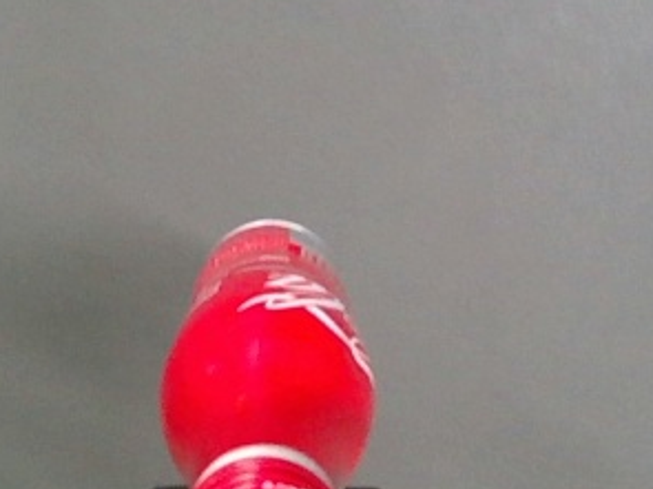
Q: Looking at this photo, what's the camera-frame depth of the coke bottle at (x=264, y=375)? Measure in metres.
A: Maybe 0.17 metres.
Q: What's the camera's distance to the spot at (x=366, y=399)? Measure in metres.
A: About 0.18 metres from the camera.
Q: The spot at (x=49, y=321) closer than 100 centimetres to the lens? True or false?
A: True.
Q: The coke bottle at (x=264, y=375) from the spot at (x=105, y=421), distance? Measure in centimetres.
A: I get 42 centimetres.
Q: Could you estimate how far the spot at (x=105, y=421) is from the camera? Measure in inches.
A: Looks like 22 inches.
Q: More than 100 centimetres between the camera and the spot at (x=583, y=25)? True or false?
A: False.
